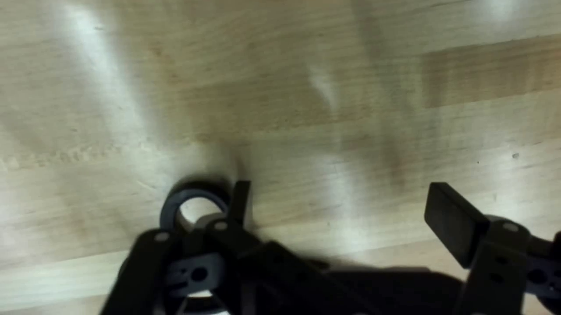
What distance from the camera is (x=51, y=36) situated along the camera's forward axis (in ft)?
0.42

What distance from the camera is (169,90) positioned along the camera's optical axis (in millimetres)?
139

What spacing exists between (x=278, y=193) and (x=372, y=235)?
61mm

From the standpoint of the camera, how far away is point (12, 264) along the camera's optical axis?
16.5 cm

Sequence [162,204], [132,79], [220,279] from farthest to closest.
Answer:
[162,204] → [132,79] → [220,279]

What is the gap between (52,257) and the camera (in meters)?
0.17

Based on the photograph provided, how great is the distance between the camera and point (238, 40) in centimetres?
13.4

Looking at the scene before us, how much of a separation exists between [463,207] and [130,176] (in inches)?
5.81

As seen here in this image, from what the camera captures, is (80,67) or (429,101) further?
(429,101)

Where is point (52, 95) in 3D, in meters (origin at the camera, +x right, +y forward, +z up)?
(-0.096, 0.136, 0.027)

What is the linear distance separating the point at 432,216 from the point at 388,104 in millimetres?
58

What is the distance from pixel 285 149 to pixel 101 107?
0.274 ft

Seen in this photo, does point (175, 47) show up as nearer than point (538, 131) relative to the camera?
Yes

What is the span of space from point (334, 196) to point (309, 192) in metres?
0.01

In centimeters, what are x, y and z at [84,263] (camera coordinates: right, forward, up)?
(-10.3, 16.9, -5.5)

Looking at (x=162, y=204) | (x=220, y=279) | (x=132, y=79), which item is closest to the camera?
(x=220, y=279)

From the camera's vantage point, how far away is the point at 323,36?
137mm

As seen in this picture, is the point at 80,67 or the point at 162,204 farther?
the point at 162,204

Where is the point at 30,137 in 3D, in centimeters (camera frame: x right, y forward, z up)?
(-11.0, 14.1, 0.9)

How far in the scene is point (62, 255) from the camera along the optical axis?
0.545ft

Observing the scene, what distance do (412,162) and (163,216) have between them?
0.13 m

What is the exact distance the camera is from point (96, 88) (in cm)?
13.6

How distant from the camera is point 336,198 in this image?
16.9cm
